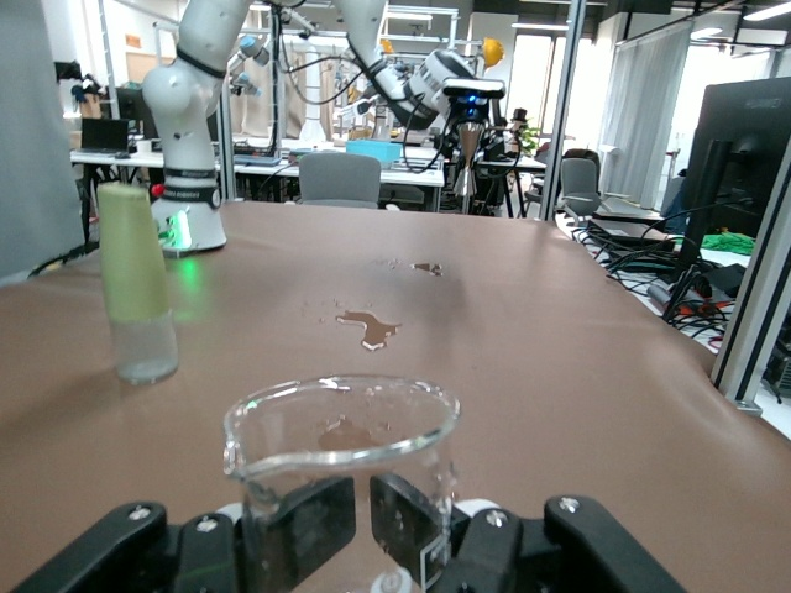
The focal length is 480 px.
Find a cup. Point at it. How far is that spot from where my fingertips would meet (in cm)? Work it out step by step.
Where the fingertips would meet: at (366, 472), depth ≈ 16.4 cm
Cup: at (339, 460), depth ≈ 9.7 cm
Ahead = object depth − fingertip depth = 9.7 − 16.4 = -6.7 cm
Right of the fingertips ≈ -0.1 cm
Down from the fingertips ≈ -2.7 cm
Straight-line distance = √(ahead² + right² + down²) = √((-6.7)² + (-0.1)² + (-2.7)²) = 7.2 cm
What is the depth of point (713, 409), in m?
0.604
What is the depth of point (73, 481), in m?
0.434
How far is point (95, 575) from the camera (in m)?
0.085
